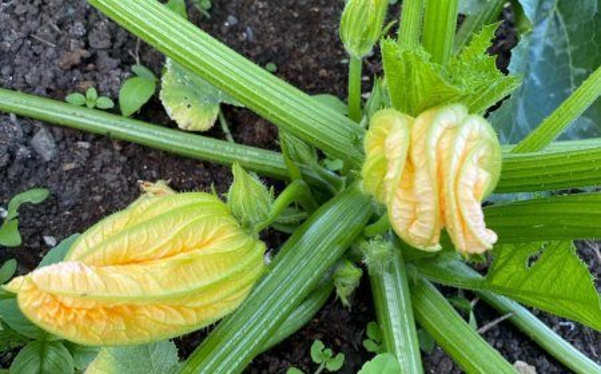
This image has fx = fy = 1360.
Looking through the camera, the green leaf at [446, 80] is about 55.6 cm away.
The photo places the open squash blossom at [433, 175] at a depth of 51.0 cm.
The green sprout at [90, 99] sits 76.3 cm from the camera.
The squash leaf at [191, 98] sits 76.1 cm from the camera.
The z-distance from the camera to the surface at [40, 154] is 75.2 cm.
